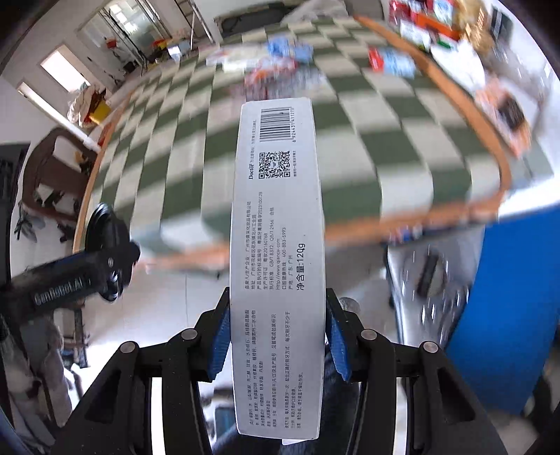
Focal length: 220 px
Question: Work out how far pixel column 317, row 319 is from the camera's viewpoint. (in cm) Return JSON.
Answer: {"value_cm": 9.7}

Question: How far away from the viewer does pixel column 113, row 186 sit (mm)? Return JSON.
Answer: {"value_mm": 355}

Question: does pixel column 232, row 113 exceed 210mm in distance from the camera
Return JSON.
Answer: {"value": true}

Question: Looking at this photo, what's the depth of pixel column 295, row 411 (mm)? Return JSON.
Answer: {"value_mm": 86}

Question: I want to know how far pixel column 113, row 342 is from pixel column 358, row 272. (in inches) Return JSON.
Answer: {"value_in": 65.9}

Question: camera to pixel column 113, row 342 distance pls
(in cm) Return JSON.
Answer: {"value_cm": 107.3}

